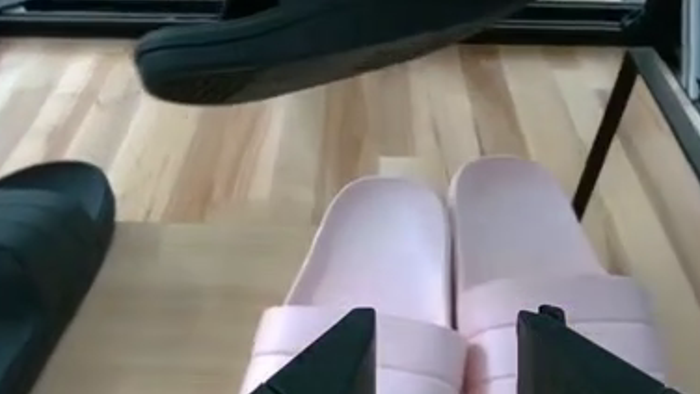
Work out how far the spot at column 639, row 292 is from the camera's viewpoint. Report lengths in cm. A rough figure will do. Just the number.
28

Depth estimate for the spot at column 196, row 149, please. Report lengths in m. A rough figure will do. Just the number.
0.54

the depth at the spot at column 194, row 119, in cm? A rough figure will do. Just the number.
58

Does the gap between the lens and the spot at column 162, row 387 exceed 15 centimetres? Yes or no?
Yes

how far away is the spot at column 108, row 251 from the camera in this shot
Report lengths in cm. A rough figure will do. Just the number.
39

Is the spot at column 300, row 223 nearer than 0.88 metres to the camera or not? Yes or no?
Yes

